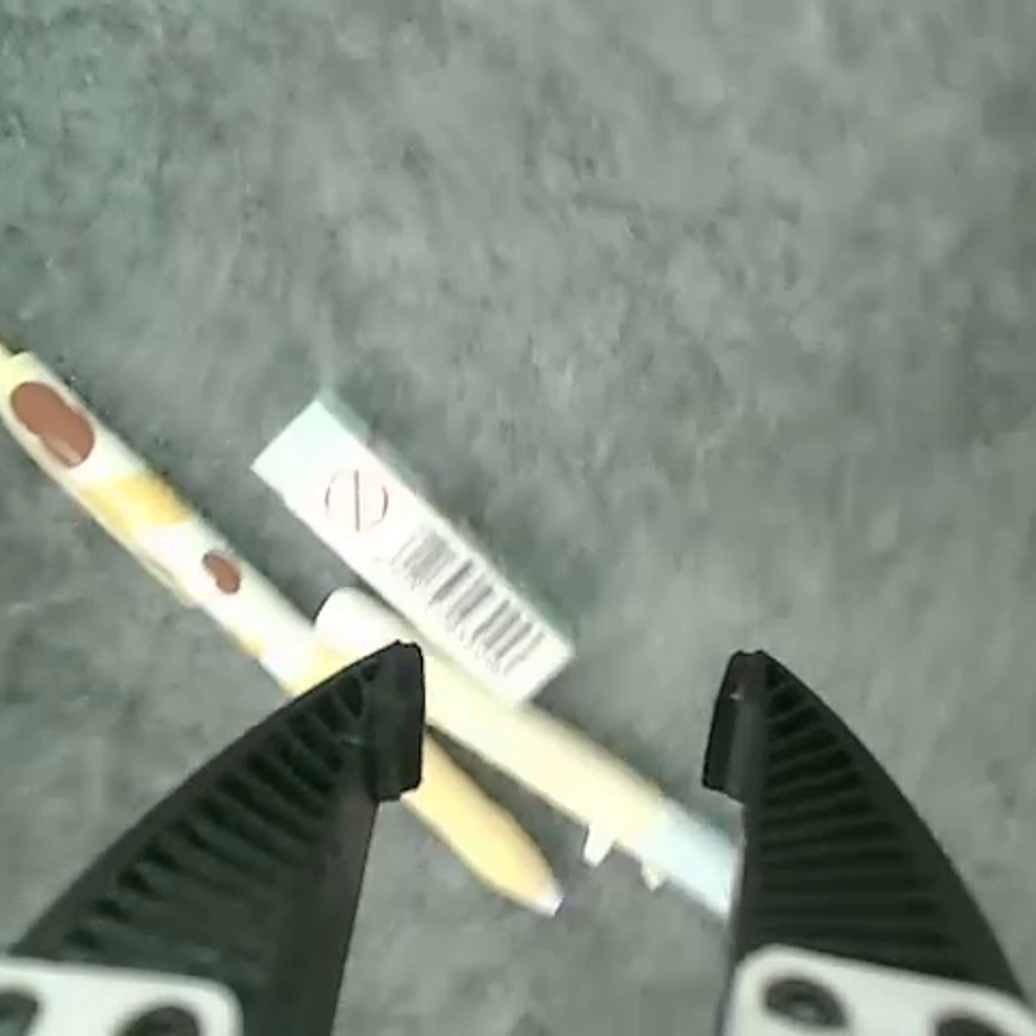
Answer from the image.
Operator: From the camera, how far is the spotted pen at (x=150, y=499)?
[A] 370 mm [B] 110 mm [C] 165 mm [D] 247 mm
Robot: [C]
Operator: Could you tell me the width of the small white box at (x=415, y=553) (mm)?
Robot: 18 mm
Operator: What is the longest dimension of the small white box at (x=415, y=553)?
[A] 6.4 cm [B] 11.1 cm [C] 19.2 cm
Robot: [A]
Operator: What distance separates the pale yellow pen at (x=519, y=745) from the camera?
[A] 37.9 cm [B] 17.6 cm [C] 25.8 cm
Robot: [B]
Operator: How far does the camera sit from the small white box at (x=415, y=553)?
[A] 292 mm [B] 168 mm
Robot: [B]
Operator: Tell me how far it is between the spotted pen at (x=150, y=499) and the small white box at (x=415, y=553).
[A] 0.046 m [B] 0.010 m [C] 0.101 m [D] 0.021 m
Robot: [A]
